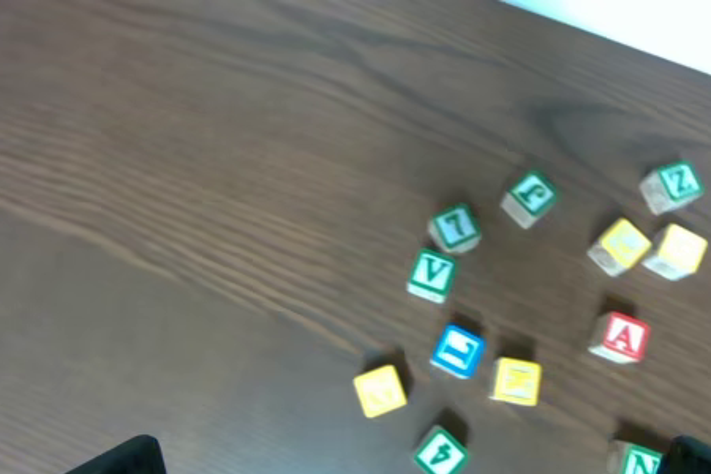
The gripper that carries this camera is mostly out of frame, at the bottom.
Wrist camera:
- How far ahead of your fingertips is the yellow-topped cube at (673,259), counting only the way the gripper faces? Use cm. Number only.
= 29.2
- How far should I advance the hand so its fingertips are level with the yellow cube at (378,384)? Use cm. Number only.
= 23.0
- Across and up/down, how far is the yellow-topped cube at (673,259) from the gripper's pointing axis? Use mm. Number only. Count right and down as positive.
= [205, 84]
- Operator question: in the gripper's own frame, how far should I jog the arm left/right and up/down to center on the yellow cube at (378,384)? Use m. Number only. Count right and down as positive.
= [-0.021, 0.155]
